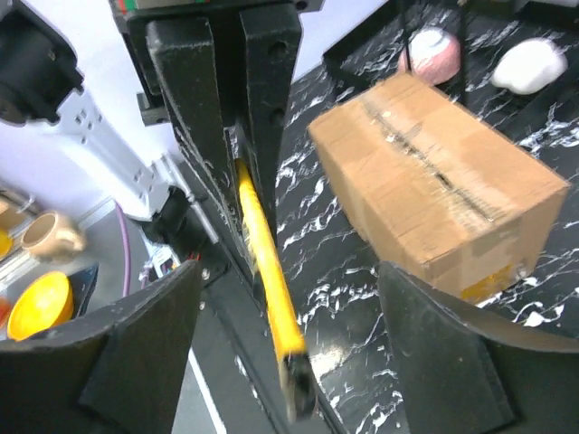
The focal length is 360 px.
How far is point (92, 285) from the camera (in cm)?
66.5
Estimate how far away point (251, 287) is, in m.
0.561
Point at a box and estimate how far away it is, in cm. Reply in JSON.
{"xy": [449, 202], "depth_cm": 32.9}
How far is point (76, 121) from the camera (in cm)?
39.9
